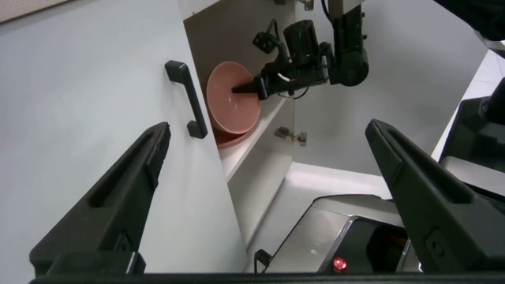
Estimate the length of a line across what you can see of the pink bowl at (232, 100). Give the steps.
Physical span ~ 14.7 cm
Opposite edges: (224, 62), (240, 133)
Apparent span = sqrt((240 - 224)**2 + (133 - 62)**2) = 73 px
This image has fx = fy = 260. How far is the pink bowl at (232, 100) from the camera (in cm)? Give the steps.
Distance from the camera = focal length * physical span / apparent span = 260 * 14.7 / 73 = 52.4 cm
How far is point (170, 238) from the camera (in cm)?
34.2
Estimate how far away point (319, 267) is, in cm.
52.3
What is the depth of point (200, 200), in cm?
38.4
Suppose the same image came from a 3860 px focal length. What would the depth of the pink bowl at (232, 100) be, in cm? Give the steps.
Distance from the camera = focal length * physical span / apparent span = 3860 * 14.7 / 73 = 777.3 cm
